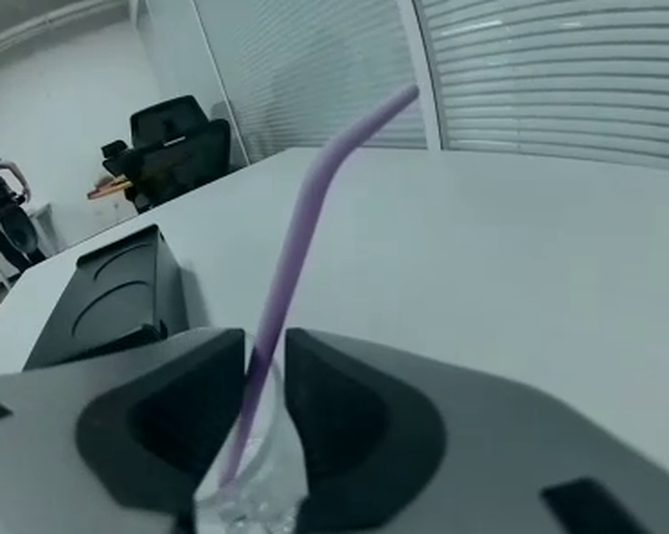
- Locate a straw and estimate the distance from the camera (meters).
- x=308, y=222, 0.099 m
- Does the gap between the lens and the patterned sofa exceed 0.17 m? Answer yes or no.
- I can't tell, because I don't see any patterned sofa.
